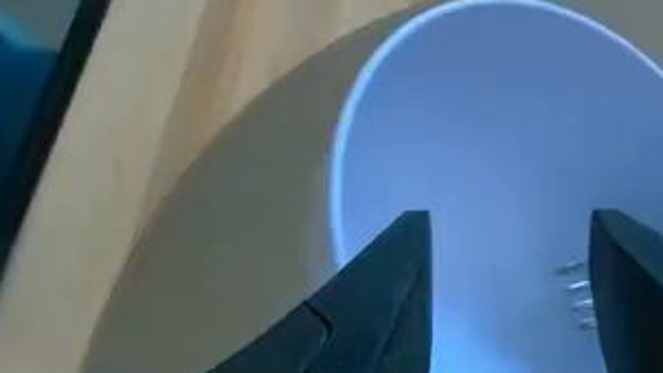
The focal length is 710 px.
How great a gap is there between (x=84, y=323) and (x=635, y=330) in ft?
0.959

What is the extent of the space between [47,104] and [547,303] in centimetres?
28.0

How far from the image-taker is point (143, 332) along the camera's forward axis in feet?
1.066

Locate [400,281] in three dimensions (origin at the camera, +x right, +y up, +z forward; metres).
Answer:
(0.008, -0.011, 0.081)

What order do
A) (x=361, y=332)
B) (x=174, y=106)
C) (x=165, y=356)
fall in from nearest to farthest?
(x=361, y=332) < (x=165, y=356) < (x=174, y=106)

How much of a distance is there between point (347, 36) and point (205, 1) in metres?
0.089

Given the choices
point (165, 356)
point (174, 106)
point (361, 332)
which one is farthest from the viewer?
point (174, 106)

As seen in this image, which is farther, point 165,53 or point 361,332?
point 165,53

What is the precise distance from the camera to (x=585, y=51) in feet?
0.781

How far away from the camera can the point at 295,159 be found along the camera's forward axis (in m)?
0.326

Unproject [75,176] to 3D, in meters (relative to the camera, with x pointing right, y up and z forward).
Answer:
(-0.121, 0.006, 0.373)

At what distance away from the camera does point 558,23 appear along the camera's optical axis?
0.757 ft

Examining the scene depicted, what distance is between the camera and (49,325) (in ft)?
1.134

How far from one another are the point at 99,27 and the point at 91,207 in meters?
0.106

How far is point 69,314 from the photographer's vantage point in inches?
13.52

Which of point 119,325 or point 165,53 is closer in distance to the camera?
point 119,325

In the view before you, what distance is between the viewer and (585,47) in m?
0.237

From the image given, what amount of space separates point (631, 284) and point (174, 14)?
34.1 cm

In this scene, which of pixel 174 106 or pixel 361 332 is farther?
pixel 174 106

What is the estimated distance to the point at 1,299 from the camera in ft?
1.189

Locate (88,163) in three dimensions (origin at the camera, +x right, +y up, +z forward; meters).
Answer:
(-0.115, 0.012, 0.373)

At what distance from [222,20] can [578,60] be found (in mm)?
200

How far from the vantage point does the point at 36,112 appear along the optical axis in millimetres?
398
